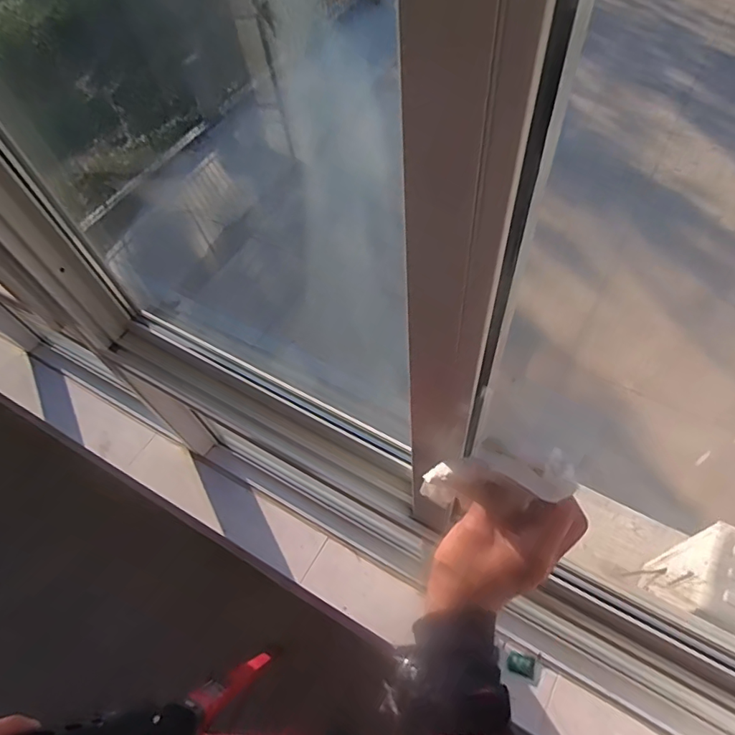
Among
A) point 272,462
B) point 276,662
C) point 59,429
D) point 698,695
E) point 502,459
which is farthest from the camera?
point 276,662

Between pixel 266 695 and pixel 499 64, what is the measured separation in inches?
81.75

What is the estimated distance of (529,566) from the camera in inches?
13.90

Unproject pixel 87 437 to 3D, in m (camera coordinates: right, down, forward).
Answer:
(-0.871, 0.224, 1.569)

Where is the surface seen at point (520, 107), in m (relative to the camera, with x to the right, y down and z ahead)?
(0.056, -0.095, 0.182)

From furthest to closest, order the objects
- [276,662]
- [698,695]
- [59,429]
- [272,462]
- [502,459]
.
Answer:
[276,662] > [59,429] > [272,462] > [698,695] > [502,459]

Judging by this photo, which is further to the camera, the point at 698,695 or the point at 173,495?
the point at 173,495

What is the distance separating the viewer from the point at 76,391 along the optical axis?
5.396ft

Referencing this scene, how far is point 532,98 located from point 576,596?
1.218 metres

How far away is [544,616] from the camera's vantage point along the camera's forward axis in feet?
3.626

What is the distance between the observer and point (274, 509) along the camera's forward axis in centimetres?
136.5

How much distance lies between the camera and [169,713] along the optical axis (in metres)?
0.515

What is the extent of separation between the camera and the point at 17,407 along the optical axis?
1741 mm

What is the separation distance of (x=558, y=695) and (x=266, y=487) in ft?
2.807

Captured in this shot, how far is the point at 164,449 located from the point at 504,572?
133.2cm

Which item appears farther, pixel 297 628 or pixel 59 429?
pixel 297 628

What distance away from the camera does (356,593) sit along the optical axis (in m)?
1.207

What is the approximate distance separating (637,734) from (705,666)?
22.0 cm

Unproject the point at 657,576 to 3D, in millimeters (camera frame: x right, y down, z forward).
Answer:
(902, 655, 1498)

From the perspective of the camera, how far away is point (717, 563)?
4.151 ft

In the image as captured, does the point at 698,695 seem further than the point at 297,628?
No

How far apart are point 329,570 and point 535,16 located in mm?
1251

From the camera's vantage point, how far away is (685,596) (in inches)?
49.90
